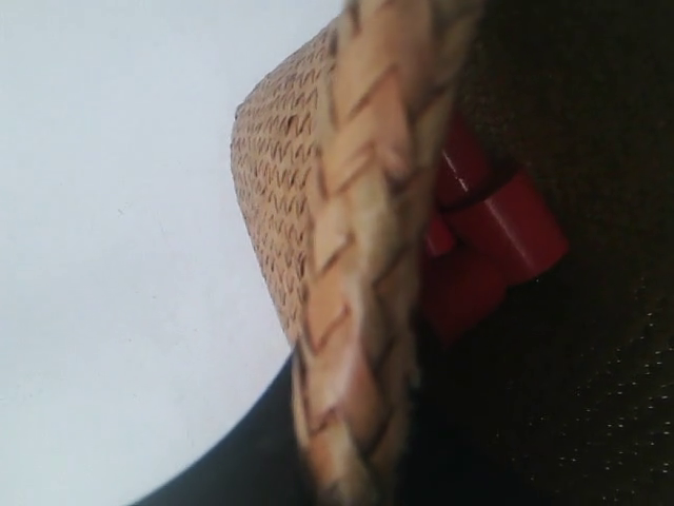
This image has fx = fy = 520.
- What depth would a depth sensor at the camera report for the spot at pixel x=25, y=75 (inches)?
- 16.4 inches
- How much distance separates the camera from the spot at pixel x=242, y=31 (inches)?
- 17.8 inches
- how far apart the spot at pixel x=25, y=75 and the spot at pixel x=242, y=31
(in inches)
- 7.0 inches
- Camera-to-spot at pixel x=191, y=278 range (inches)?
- 14.9 inches
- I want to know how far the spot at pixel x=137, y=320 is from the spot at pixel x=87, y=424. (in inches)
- 2.8 inches
